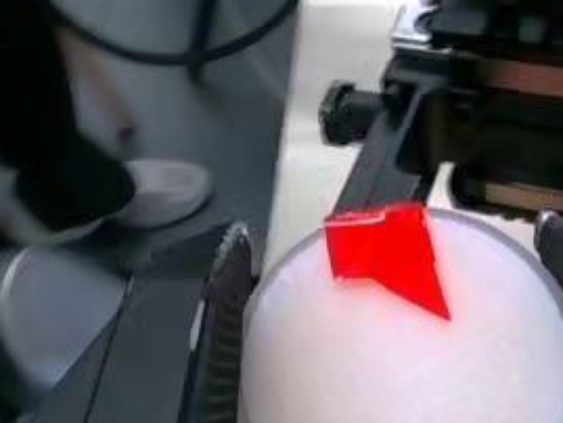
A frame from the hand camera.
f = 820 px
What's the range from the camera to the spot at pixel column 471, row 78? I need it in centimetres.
15.0 cm.

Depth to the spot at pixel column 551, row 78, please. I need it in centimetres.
14.2 cm.

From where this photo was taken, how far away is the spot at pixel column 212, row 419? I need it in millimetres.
76 mm.

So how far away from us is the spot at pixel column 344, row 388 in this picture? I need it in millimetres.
84 mm.

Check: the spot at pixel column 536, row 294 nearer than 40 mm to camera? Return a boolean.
False

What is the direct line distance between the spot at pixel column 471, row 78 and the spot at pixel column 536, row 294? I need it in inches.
2.9 in.

